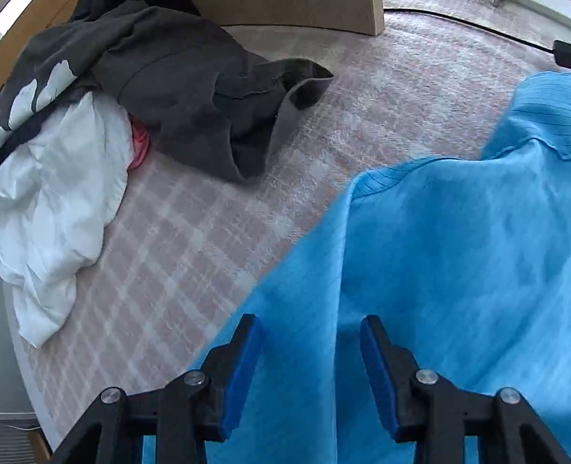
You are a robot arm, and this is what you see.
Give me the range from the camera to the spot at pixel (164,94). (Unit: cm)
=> 19.1 cm
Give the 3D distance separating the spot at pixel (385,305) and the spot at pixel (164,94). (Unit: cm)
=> 20.7 cm
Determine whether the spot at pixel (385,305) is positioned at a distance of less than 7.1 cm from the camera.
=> no
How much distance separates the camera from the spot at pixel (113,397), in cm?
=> 6.5 cm
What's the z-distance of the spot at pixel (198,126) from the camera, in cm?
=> 18.6 cm
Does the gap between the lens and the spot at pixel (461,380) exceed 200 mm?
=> no
